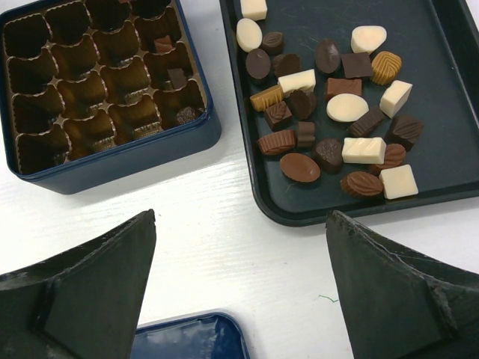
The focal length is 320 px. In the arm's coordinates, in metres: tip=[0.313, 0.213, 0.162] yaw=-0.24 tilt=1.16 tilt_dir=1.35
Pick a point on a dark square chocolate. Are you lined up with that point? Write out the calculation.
Dark square chocolate: pixel (355, 61)
Spot straight below the gripper: (250, 244)
Offset right in the picture ~ 0.106 m
Offset up in the picture ~ 0.175 m
Picture right, in the arm's axes = (cos(yaw), sin(yaw)) = (cos(-0.24), sin(-0.24)) = (0.971, -0.238)
Picture up, in the arm's axes = (-sin(yaw), cos(yaw)) = (0.238, 0.971)
Move = offset right * picture right + offset up * picture up = 0.106 * (0.971, -0.238) + 0.175 * (0.238, 0.971) = (0.145, 0.145) m
Goal = tip + move = (0.313, 0.213) + (0.145, 0.145) = (0.458, 0.358) m
Length of the move = sqrt(0.145**2 + 0.145**2) = 0.205 m
Lined up (within 0.02 m)? 0.205 >= 0.02, so no
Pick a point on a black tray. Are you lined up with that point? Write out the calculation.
Black tray: pixel (465, 158)
Spot straight below the gripper: (250, 244)
Offset right in the picture ~ 0.204 m
Offset up in the picture ~ 0.078 m
Picture right, in the arm's axes = (cos(yaw), sin(yaw)) = (cos(-0.24), sin(-0.24)) = (0.971, -0.238)
Picture up, in the arm's axes = (-sin(yaw), cos(yaw)) = (0.238, 0.971)
Move = offset right * picture right + offset up * picture up = 0.204 * (0.971, -0.238) + 0.078 * (0.238, 0.971) = (0.217, 0.027) m
Goal = tip + move = (0.313, 0.213) + (0.217, 0.027) = (0.530, 0.240) m
Length of the move = sqrt(0.217**2 + 0.027**2) = 0.219 m
Lined up (within 0.02 m)? 0.219 >= 0.02, so no
